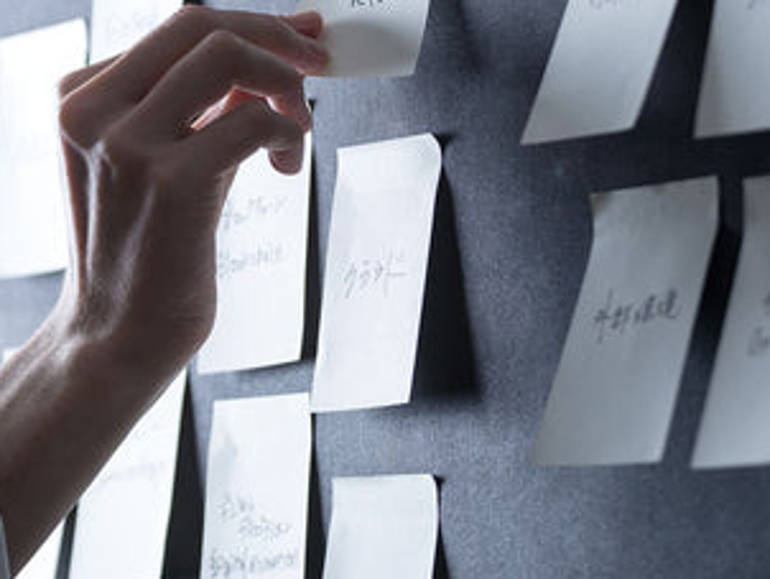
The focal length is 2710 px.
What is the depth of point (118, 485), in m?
1.340
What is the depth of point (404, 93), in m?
1.222
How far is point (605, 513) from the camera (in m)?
1.134
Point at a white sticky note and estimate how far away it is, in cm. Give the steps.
Location: (631, 325)
Edge pixels: (587, 462), (676, 182)
Size in the image = sqrt((676 - 587)^2 + (462 - 182)^2) = 294 px
Physical size: about 12.0 cm
Depth = focal length * physical size / size in the image = 2710 * 12.0 / 294 = 110.6 cm
